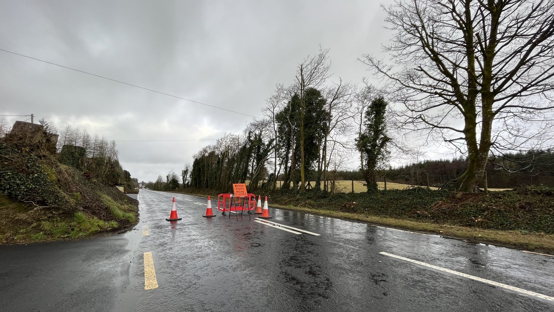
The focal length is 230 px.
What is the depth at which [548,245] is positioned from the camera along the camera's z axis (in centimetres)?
555

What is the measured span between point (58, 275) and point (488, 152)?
48.0ft

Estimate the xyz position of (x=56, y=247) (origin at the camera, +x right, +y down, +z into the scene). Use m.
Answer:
(-4.84, 2.00, 5.07)

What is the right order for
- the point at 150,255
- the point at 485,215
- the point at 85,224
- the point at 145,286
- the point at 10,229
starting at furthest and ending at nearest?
the point at 485,215
the point at 85,224
the point at 10,229
the point at 150,255
the point at 145,286

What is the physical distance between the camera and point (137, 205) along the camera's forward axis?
1700 cm

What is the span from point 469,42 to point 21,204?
17.7 metres

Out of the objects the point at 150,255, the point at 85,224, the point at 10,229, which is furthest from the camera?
the point at 85,224

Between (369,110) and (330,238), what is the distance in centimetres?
1321

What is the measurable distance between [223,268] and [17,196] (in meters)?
6.56

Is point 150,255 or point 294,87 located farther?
point 294,87

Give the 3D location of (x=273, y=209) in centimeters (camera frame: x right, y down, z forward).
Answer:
(-22, 350, 1510)

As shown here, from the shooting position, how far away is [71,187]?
812cm

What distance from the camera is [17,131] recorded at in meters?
7.87

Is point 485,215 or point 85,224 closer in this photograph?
point 85,224

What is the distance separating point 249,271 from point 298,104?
67.5ft

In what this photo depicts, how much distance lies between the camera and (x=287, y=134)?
24.5m

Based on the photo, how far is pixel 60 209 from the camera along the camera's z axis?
6.63 meters

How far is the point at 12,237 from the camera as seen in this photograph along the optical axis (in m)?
5.46

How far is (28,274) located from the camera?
3.54 metres

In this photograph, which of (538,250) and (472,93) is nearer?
(538,250)

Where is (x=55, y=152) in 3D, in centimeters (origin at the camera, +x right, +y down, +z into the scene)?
(-974, -14, 1017)

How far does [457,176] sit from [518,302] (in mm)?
19599

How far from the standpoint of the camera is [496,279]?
349 cm
